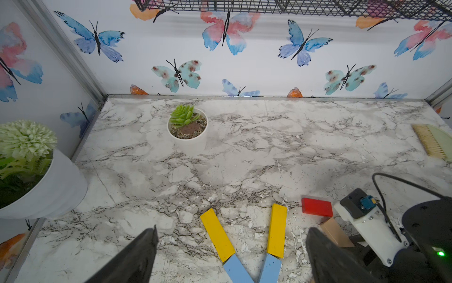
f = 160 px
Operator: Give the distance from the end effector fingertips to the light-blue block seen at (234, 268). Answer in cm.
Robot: 25.1
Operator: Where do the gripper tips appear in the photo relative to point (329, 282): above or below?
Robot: above
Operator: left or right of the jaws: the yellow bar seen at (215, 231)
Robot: left
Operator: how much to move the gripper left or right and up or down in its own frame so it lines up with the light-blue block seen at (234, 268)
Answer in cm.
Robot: right by 1.2; down by 23.1
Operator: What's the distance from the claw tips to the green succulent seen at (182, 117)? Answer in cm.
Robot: 28.1
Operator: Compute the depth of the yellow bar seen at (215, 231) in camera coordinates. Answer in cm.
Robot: 31.6
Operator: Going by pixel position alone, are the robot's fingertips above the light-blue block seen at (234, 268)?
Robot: yes
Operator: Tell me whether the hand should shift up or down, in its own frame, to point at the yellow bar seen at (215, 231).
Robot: down
